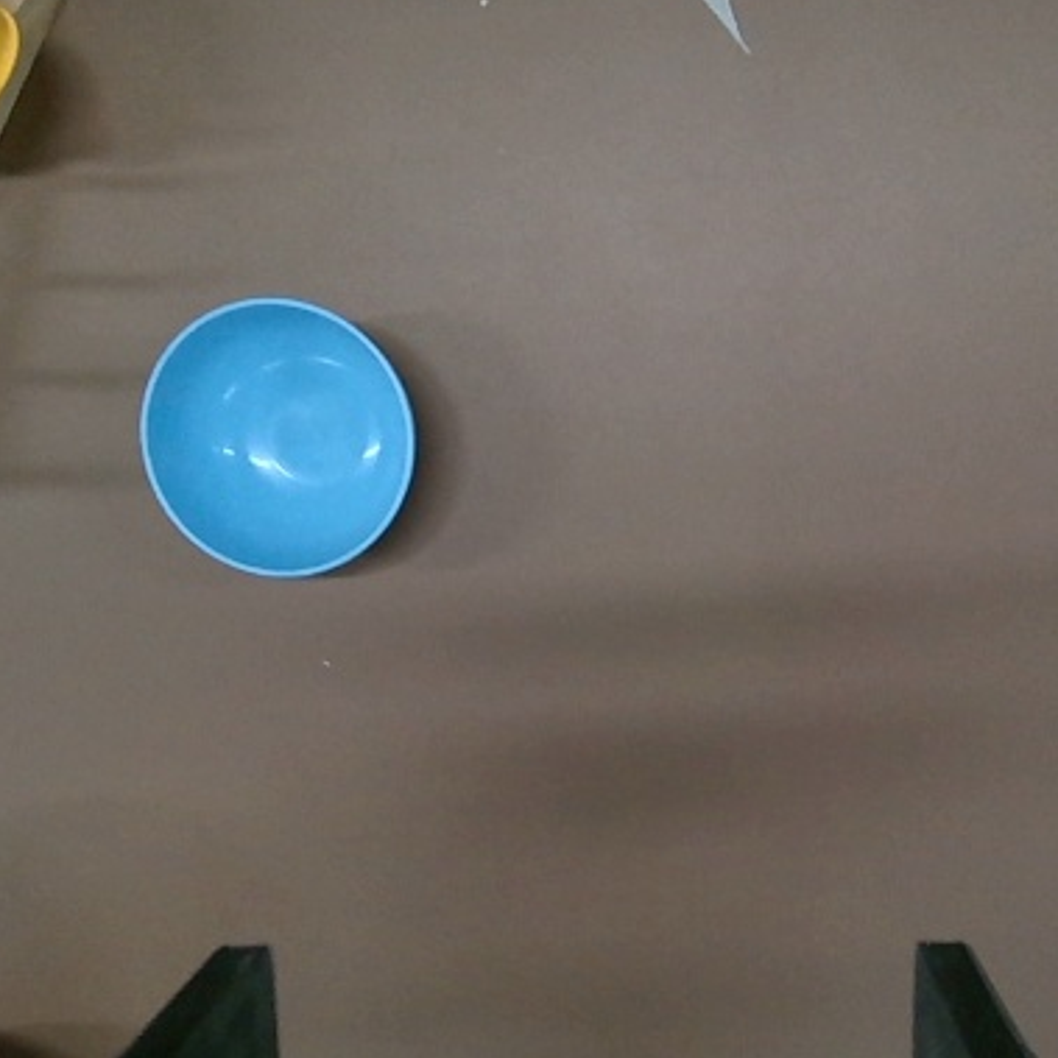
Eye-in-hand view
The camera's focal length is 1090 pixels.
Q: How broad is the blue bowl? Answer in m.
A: 0.135
